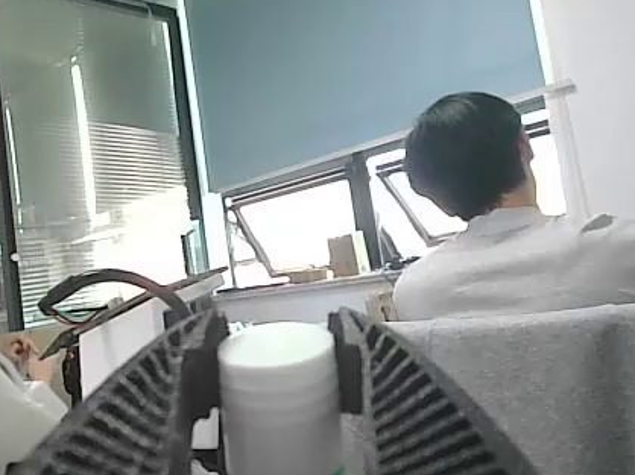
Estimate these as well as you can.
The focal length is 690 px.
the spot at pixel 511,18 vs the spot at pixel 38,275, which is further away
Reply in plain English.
The spot at pixel 38,275 is more distant.
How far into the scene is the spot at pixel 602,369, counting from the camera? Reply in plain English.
It's 0.54 meters away.
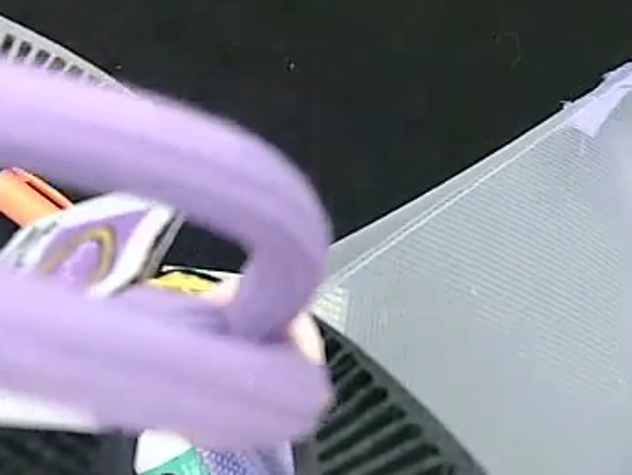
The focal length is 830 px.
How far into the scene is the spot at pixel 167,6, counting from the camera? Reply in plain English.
It's 0.29 meters away.
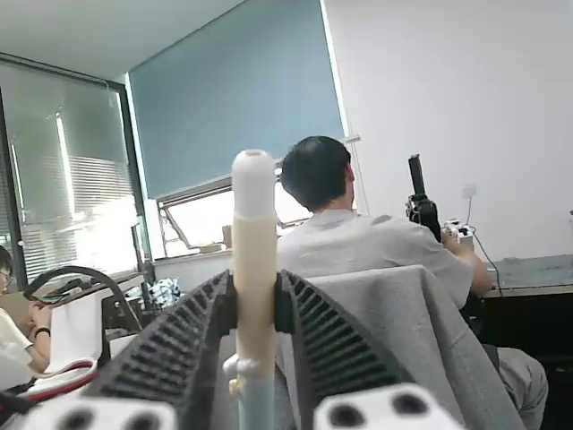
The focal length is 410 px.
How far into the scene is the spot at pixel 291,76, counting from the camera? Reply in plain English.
It's 2.23 meters away.
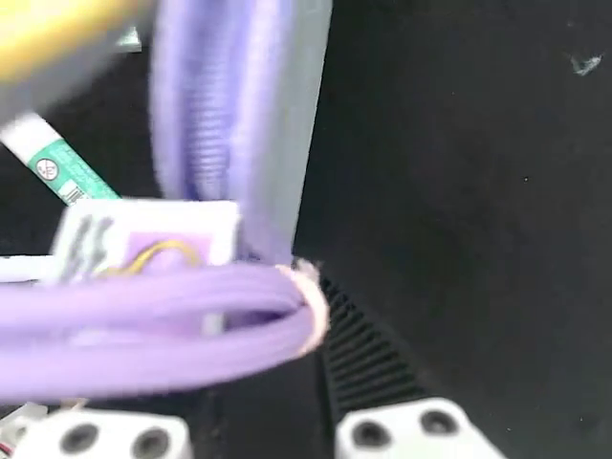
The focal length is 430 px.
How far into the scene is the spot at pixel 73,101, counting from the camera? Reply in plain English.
It's 0.21 meters away.
